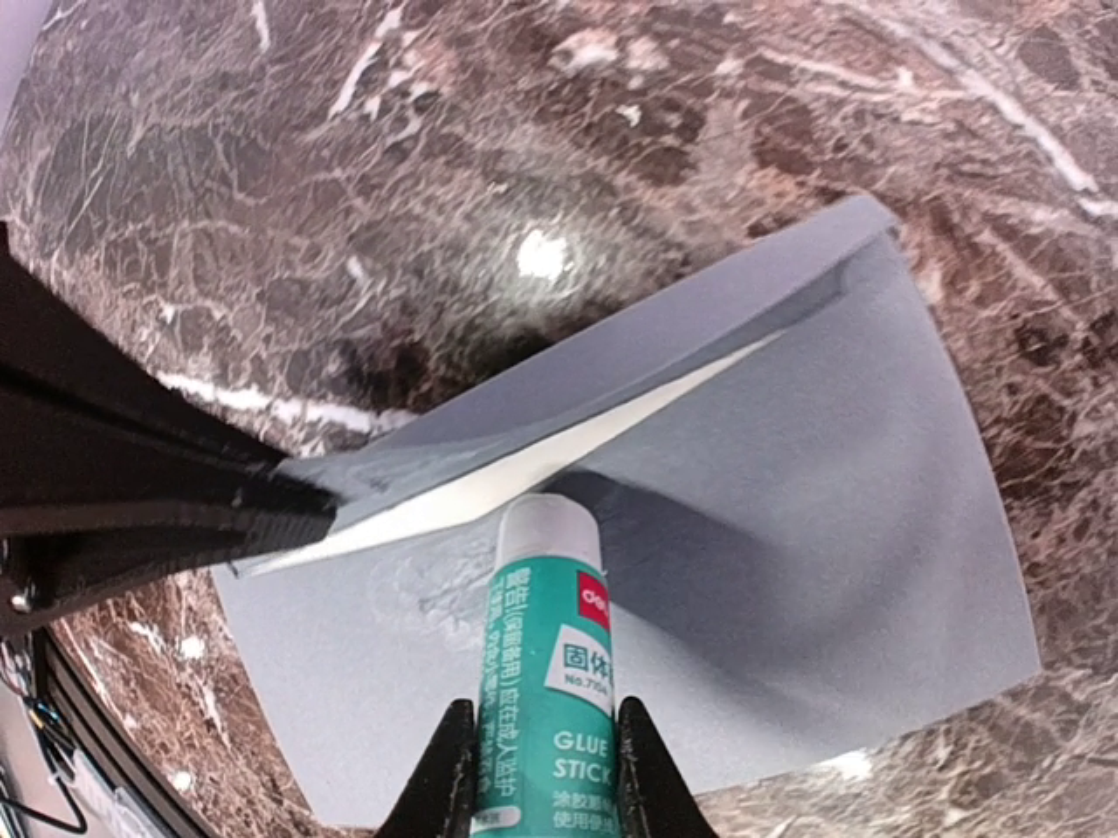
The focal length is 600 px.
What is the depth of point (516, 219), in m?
0.134
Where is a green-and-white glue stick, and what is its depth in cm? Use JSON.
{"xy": [545, 716], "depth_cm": 8.0}
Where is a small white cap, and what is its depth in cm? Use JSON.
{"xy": [542, 524], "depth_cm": 11.5}
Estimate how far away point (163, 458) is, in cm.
7.8
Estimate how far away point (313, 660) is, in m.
0.165
